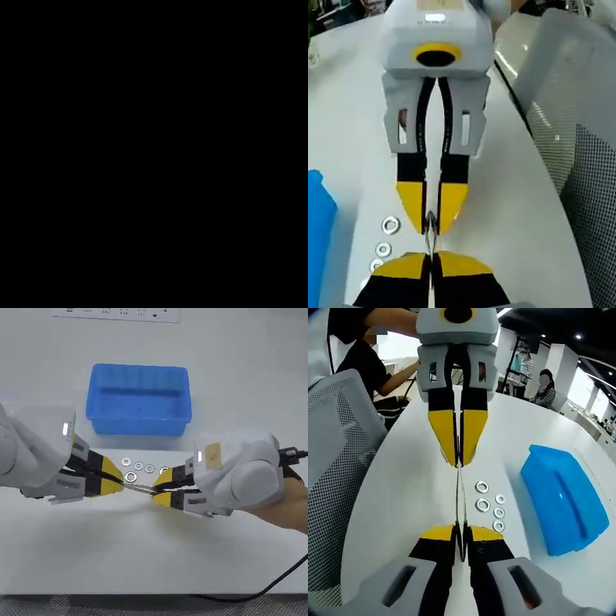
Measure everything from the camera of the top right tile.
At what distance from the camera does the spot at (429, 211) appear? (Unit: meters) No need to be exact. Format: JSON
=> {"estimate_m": 0.21}
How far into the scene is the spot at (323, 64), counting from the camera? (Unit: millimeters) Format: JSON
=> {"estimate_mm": 625}
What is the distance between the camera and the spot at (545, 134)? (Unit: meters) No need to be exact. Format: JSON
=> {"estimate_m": 0.30}
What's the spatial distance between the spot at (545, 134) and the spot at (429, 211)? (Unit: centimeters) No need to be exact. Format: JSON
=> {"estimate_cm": 20}
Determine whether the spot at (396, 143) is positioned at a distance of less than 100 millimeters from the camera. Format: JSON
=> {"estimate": false}
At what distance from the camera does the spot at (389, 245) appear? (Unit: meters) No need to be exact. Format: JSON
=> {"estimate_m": 0.19}
